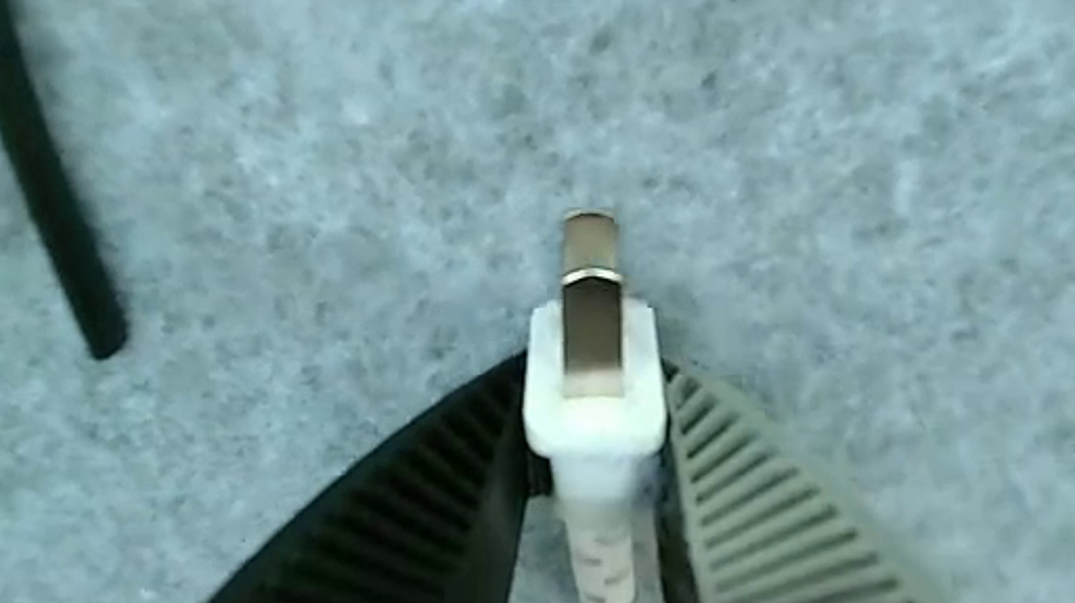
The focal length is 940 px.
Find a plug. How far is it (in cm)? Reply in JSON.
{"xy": [594, 409], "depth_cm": 11.3}
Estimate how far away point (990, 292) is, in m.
0.149
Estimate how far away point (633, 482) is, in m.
0.118
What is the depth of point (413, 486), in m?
0.103
